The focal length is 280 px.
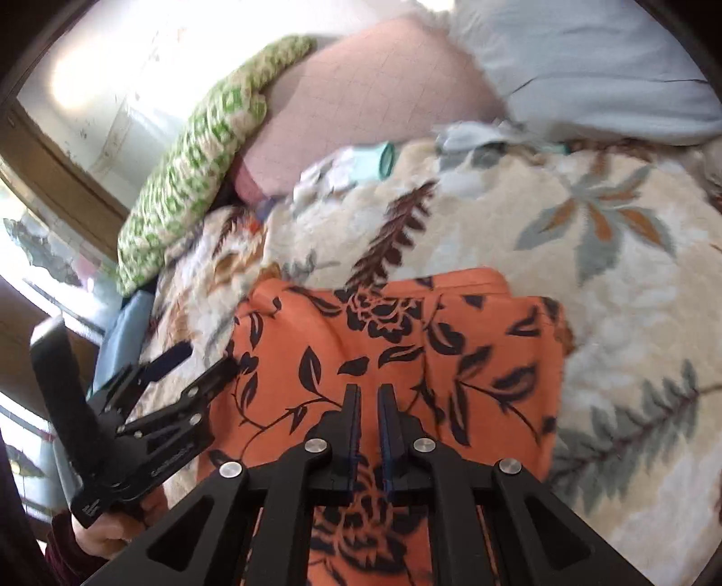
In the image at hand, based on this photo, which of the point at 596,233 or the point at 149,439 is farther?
the point at 596,233

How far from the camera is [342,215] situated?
0.33 m

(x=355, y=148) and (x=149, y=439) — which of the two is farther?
(x=355, y=148)

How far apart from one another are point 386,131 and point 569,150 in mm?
249

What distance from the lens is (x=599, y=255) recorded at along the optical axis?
0.15m

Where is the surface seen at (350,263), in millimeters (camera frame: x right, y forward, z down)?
(-15, 280, -55)

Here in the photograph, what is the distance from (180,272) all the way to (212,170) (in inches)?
10.56

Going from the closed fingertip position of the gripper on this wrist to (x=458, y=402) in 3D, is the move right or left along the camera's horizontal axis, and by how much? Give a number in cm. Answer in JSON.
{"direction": "right", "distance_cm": 4.5}

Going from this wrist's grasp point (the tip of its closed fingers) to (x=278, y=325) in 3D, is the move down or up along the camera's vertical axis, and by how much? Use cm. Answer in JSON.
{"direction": "up", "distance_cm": 3.1}

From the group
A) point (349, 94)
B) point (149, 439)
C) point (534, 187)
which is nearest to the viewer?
point (149, 439)

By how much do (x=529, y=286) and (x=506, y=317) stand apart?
6.5 centimetres

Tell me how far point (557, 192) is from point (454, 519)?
0.27 meters

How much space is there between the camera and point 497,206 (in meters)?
0.23

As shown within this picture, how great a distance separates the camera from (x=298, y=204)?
41.4 cm

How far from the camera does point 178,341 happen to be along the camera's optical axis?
1.315 ft

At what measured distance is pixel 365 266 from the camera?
0.882ft

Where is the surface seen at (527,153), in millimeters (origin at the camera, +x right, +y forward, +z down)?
(174, 222, -177)

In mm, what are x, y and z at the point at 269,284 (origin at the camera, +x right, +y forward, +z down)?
(-81, 223, -29)

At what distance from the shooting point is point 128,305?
1.753ft

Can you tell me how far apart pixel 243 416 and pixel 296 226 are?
0.29 metres

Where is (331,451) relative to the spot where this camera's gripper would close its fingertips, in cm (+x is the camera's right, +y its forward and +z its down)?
(-1.2, -5.2, 0.4)

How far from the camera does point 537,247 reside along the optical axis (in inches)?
7.53

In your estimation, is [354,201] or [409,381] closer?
[409,381]

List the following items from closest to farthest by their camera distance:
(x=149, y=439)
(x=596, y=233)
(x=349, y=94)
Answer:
(x=149, y=439), (x=596, y=233), (x=349, y=94)

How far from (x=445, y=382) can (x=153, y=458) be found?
16.8cm

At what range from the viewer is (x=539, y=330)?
13.3 cm

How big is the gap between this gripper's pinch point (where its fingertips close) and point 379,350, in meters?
0.04
